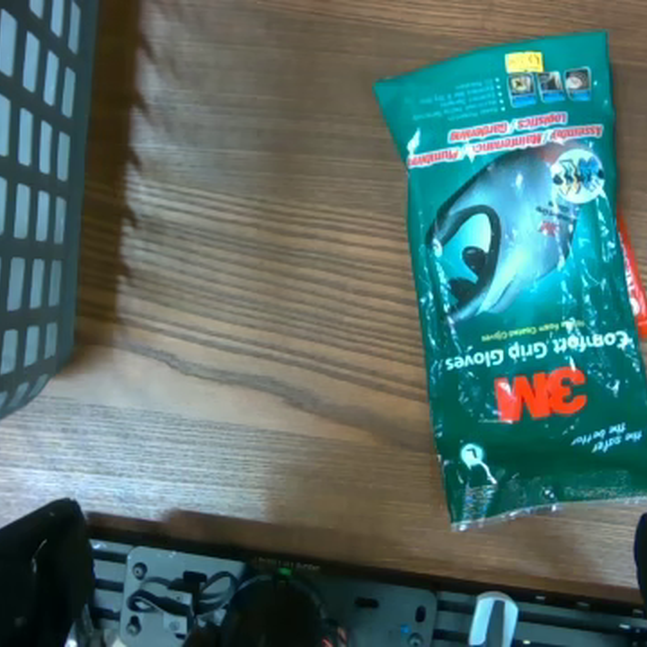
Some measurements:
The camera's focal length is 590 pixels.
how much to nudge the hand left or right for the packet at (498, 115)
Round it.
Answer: 7 centimetres to the right.
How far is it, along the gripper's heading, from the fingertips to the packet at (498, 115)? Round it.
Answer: About 29 centimetres.
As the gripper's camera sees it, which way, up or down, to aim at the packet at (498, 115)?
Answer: Up.
